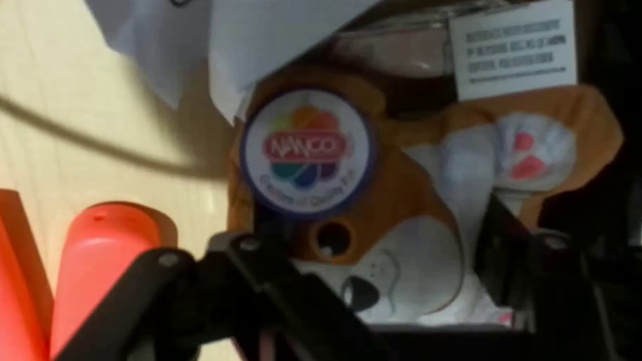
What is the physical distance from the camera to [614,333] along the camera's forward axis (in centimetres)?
12.3

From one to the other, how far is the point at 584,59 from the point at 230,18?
0.13 metres

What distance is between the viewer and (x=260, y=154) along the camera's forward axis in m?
0.14

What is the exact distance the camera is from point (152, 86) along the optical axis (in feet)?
0.50

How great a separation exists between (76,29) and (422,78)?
0.333 feet

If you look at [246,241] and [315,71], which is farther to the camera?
[315,71]

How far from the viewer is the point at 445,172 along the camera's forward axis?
14.5cm

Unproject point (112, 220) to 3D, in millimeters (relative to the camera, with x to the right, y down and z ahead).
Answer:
(-71, 14, 170)

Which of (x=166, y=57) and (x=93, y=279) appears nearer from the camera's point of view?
(x=166, y=57)

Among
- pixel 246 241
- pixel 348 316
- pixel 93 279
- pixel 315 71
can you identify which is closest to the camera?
pixel 348 316

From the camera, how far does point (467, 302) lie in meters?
0.15

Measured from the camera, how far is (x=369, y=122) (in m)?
0.14

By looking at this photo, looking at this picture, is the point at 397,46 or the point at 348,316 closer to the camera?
the point at 348,316

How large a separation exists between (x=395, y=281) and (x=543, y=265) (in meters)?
0.04

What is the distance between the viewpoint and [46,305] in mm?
196

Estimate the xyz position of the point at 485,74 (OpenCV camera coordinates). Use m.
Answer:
(0.047, -0.030, 0.151)

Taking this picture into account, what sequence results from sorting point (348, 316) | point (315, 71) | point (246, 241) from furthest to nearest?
point (315, 71) > point (246, 241) > point (348, 316)

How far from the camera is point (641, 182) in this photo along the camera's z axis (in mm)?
213

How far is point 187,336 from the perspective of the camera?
0.12m

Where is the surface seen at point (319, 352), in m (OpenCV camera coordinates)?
(0.000, 0.027, 0.083)

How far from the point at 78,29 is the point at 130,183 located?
56 mm

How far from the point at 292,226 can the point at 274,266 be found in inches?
1.14

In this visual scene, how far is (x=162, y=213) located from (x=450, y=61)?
0.364ft
